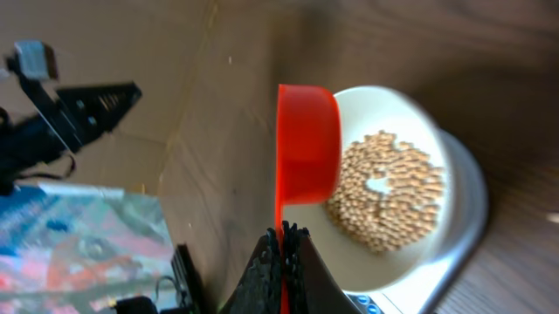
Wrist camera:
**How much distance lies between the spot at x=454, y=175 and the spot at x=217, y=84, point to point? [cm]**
66 centimetres.

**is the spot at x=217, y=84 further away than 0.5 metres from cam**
Yes.

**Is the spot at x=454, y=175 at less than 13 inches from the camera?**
Yes.

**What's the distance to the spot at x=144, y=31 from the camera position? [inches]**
31 inches.

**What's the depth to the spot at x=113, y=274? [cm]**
110 centimetres.

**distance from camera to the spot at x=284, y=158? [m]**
0.11 metres.

